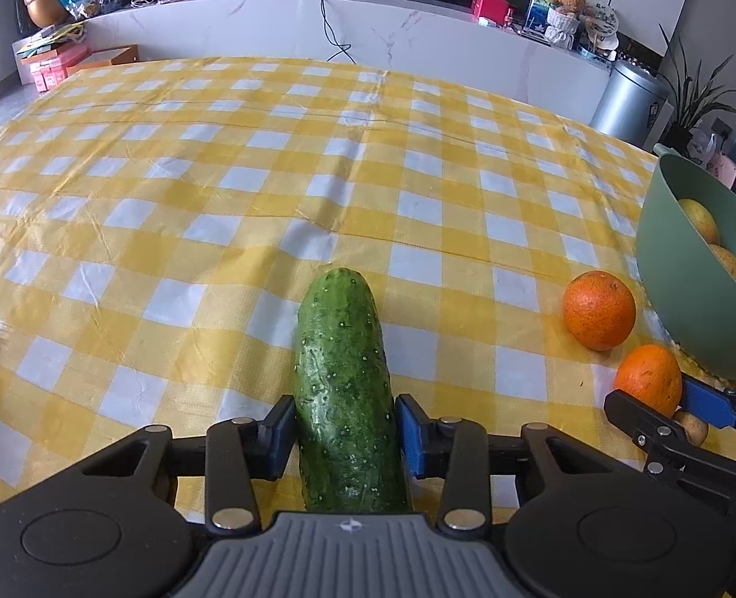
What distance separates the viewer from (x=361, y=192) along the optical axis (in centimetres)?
26.5

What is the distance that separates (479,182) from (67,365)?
0.306m

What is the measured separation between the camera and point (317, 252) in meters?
0.224

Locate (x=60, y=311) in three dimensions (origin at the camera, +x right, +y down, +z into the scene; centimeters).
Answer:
(-17.6, 0.6, 17.7)

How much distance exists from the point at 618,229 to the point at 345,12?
1467 mm

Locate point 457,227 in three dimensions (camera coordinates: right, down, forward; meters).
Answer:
(0.060, -0.047, 0.256)

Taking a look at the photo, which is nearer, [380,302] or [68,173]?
[380,302]

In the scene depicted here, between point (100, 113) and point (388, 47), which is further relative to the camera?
point (388, 47)

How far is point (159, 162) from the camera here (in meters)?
0.265

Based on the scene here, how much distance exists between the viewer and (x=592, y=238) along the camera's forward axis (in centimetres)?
27.7

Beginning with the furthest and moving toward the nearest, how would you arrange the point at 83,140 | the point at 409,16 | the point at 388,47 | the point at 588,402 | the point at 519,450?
the point at 388,47 > the point at 409,16 > the point at 83,140 > the point at 588,402 > the point at 519,450

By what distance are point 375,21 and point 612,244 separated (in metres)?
1.460

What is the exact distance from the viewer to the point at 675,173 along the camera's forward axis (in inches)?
9.76

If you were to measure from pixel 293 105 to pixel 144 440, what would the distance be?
13.27 inches

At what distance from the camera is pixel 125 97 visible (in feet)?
1.124

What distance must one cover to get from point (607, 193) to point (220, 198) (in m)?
0.344

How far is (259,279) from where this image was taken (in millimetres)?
201

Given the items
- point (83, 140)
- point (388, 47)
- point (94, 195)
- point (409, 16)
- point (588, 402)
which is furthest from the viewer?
point (388, 47)

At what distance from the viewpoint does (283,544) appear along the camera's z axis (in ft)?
0.173

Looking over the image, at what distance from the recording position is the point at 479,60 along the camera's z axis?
1354 millimetres

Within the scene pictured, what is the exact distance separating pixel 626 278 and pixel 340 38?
1.536m

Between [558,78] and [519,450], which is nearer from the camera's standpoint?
[519,450]

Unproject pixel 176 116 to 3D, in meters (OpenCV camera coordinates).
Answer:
(-0.179, -0.175, 0.314)
